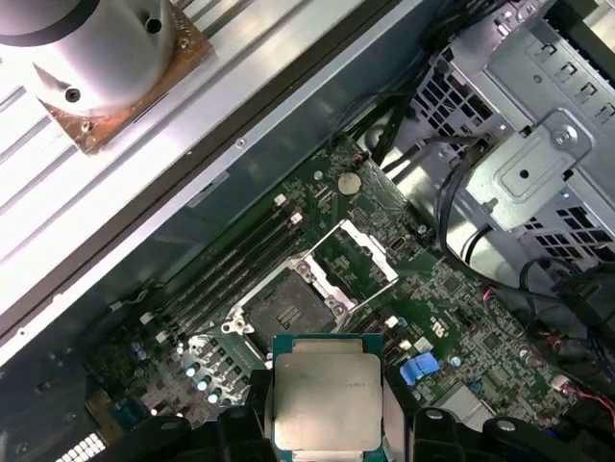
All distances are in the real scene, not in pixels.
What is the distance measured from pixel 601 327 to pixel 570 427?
0.343 ft

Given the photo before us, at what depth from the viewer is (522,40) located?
0.837ft

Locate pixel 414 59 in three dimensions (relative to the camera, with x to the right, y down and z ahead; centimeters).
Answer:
(9.4, -15.1, 32.6)

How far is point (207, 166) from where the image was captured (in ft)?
0.599

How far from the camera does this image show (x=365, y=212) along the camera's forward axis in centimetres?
33.1

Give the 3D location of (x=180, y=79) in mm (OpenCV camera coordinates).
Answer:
(-119, -148, 360)

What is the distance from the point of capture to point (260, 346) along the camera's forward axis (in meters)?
0.321

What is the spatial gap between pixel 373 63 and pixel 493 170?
10.5 cm

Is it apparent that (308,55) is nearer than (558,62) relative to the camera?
Yes

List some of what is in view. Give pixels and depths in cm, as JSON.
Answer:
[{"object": "motherboard", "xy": [453, 288], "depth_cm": 32.5}]

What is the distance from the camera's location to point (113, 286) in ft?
0.808

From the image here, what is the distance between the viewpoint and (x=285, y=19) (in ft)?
1.200

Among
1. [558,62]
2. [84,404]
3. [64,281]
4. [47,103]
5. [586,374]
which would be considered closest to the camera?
[64,281]

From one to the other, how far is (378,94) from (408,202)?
9.4 cm

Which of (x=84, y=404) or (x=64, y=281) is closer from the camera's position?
(x=64, y=281)

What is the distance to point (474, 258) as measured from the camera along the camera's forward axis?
340 mm

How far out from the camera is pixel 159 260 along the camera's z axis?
0.276 m

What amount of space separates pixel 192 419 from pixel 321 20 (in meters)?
0.381
